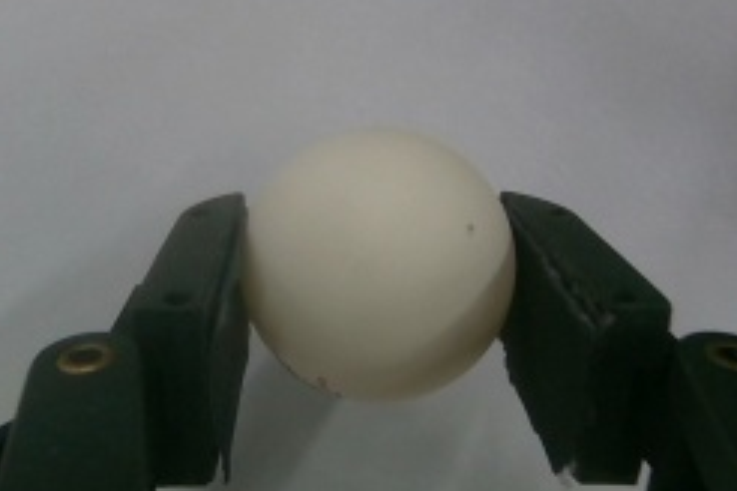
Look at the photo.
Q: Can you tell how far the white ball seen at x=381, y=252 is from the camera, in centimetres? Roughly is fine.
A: 7 centimetres
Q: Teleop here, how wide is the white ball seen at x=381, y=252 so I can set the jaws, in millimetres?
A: 33 millimetres
